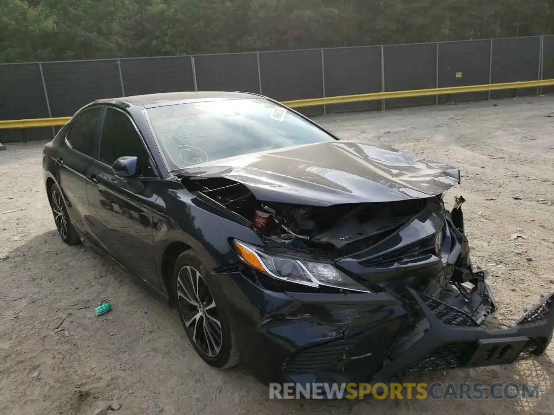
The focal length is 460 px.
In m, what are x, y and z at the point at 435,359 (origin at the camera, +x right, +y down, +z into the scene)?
(0.79, 0.76, 2.29)

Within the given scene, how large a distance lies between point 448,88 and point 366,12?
393 inches

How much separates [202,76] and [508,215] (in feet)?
42.2

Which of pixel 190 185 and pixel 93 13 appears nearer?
pixel 190 185

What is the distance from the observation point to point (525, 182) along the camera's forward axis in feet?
21.2

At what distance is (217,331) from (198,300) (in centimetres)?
23

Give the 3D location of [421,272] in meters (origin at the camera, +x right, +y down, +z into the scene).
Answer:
(0.76, 0.34, 2.40)

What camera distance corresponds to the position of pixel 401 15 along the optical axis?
25.2 meters

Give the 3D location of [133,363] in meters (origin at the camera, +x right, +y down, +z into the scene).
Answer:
(-0.96, 1.05, 3.07)

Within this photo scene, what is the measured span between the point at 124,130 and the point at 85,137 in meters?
0.91

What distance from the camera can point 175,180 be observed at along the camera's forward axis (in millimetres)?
3033

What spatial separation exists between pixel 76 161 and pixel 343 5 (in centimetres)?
2431

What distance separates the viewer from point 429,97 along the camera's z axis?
61.2 ft

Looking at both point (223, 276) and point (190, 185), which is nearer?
point (223, 276)

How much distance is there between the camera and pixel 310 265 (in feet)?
7.57

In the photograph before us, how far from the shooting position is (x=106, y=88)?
15.0 meters

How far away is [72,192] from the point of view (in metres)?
4.41

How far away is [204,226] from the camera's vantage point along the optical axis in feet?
8.70

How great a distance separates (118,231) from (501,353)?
9.05ft

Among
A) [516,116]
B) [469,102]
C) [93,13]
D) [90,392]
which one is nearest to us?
[90,392]

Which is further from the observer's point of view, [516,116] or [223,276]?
[516,116]

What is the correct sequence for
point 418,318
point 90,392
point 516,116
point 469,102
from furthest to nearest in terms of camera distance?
point 469,102
point 516,116
point 90,392
point 418,318

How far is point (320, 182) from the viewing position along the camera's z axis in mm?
2662
